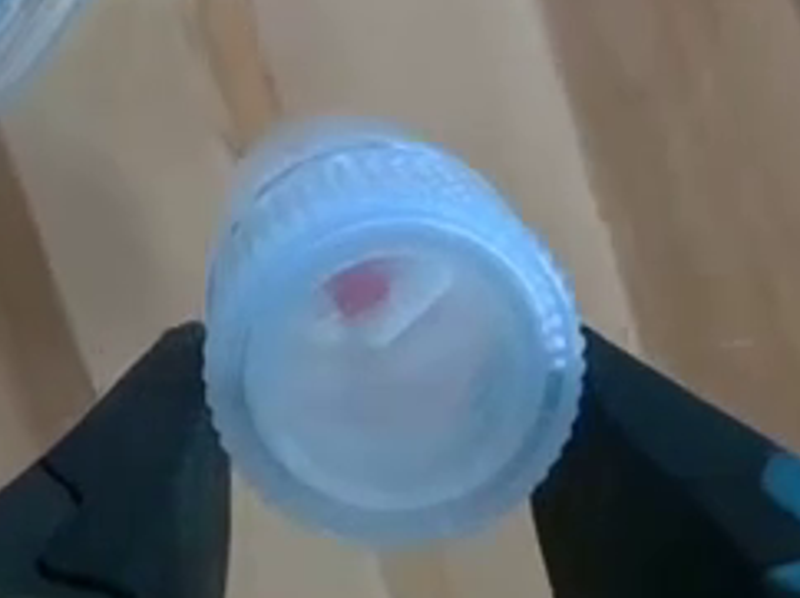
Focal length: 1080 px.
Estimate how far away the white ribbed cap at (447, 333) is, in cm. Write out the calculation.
Real size: about 2.9 cm
Opposite edges: (209, 333), (576, 333)
Size in the image = 576 - 209 = 367 px
Distance from the camera = focal length * real size / size in the image = 1080 * 2.9 / 367 = 8.5 cm
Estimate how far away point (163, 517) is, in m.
0.069
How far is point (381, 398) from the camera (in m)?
0.087
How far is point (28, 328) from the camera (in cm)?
17.6
